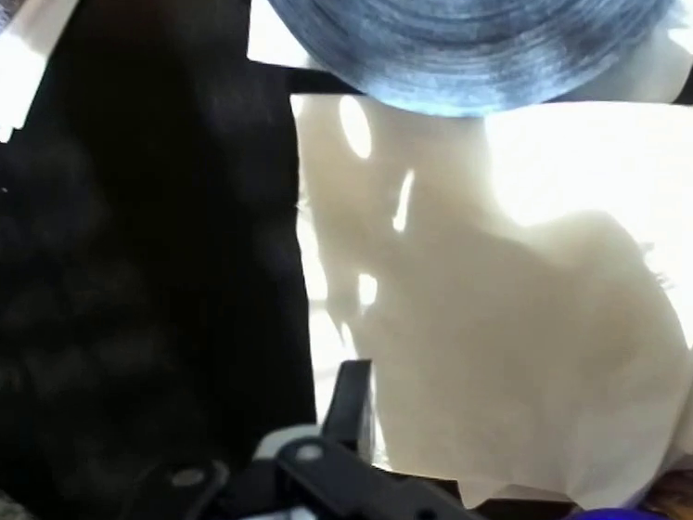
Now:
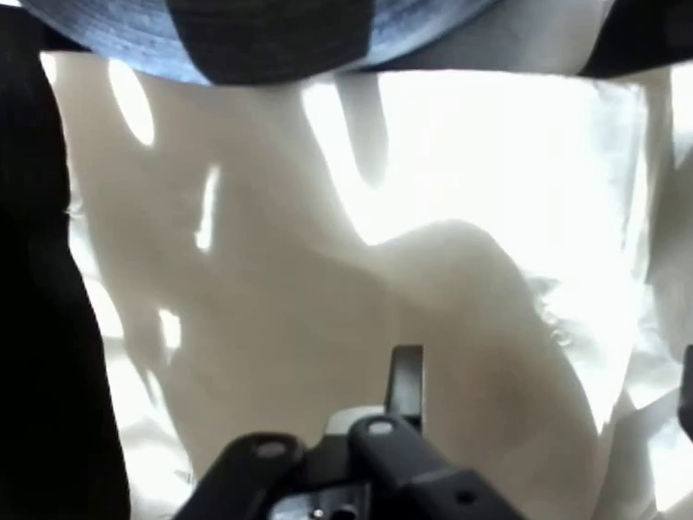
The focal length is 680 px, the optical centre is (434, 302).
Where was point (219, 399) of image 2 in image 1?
[396, 342]
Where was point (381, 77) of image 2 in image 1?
[540, 107]
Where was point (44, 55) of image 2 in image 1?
[293, 97]
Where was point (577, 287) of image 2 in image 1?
[673, 247]
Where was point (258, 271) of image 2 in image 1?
[434, 245]
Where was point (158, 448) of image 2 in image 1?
hidden
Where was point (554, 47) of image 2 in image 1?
[657, 85]
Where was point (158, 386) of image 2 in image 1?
[349, 332]
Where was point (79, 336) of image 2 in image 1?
[285, 297]
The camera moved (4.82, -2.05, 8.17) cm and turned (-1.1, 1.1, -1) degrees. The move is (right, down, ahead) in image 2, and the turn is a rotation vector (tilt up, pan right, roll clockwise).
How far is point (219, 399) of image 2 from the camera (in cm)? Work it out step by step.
In image 1: (396, 342)
Lens distortion: small
With the camera's turn undone = (396, 342) rotated by (1.1, -1.1, 1) degrees = (382, 328)
Disparity in x = 382 − 219 = 163 px
Pixels from centre = 382 − 434 = -52 px
Depth = (focal length × move right − pixels from centre × move ahead) / disparity = (680 × 4.82 − (-52) × 8.17) / 163 = (3277.6 − (-424.84)) / 163 = 3702.44 / 163 = 22.7 cm
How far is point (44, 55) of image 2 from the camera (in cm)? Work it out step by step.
In image 1: (293, 97)
Lens distortion: small
With the camera's turn undone = (293, 97) rotated by (1.1, -1.1, 1) degrees = (282, 79)
Disparity in x = 282 − 44 = 238 px
Pixels from centre = 282 − 434 = -152 px
Depth = (focal length × move right − pixels from centre × move ahead) / disparity = (680 × 4.82 − (-152) × 8.17) / 238 = (3277.6 − (-1241.84)) / 238 = 4519.44 / 238 = 19.0 cm
